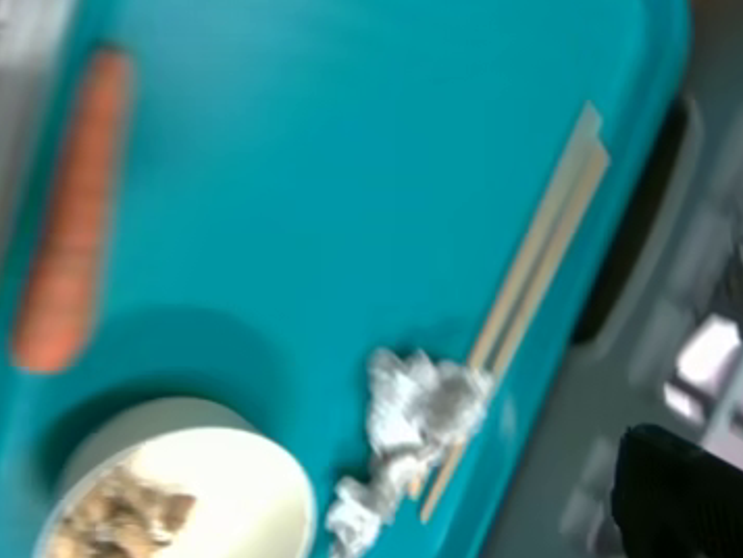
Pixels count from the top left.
Which half of the photo, left or right, would you crop off to get rid of the carrot?
left
For a grab at the centre of this view, which way would the grab be too far relative to the carrot, left or right?
right
